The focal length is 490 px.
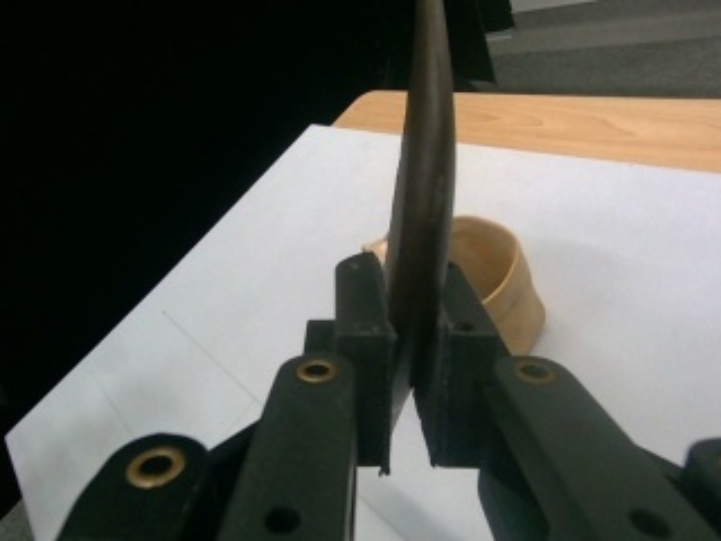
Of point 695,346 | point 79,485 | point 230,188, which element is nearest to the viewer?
point 695,346

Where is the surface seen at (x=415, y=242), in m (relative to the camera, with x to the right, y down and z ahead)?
(0.009, -0.005, 0.081)

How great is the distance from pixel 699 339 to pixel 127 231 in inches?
45.41

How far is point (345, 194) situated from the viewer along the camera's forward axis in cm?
50.7

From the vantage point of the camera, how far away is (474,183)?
1.408 feet

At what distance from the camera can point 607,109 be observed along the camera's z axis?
0.440 metres

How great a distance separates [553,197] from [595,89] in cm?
124.5

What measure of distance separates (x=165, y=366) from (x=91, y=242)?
0.777 m

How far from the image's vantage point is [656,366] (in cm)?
26.7

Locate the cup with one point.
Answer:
[501, 280]

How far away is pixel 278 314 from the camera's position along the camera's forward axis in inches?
17.30

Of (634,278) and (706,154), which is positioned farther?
(706,154)

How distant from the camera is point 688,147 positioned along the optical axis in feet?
1.222

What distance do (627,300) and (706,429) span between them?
0.083m

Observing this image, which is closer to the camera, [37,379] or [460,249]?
[460,249]

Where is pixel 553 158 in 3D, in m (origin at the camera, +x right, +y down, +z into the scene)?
(0.157, -0.091, 0.403)

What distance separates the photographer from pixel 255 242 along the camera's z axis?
529mm

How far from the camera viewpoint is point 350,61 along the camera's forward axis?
4.791 ft
